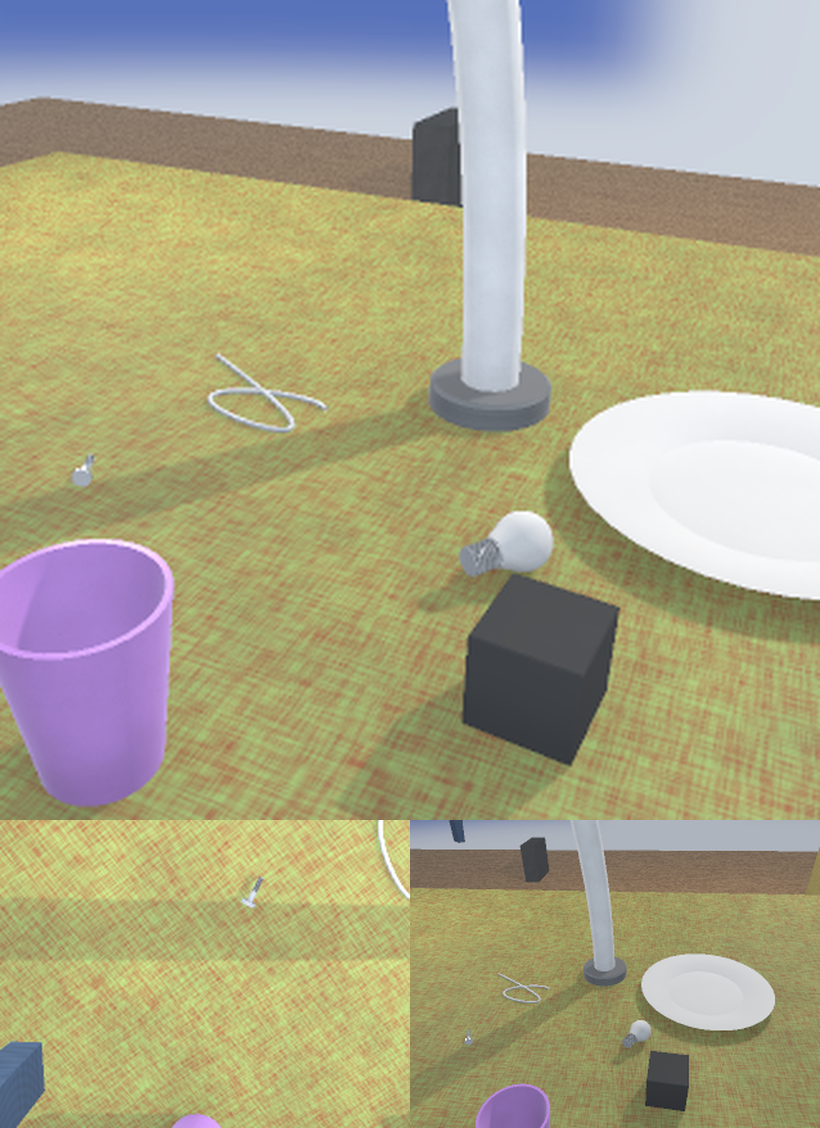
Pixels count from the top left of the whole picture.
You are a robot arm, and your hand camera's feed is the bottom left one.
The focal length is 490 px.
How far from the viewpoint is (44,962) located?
0.456 metres

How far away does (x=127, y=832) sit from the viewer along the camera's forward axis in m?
0.416

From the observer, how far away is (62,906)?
0.440m

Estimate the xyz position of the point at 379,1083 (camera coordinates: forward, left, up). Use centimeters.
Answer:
(44.9, -15.9, -9.9)

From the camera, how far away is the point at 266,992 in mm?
439

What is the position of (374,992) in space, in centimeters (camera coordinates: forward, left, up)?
(42.7, -14.9, -1.7)

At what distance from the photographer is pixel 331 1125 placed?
1.528 ft

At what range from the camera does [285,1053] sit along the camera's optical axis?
45.2cm

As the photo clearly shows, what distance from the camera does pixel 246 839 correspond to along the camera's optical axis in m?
0.405

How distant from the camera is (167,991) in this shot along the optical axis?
45.0cm

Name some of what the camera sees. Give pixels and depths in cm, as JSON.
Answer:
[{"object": "bolt", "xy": [253, 894], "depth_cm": 40.9}]
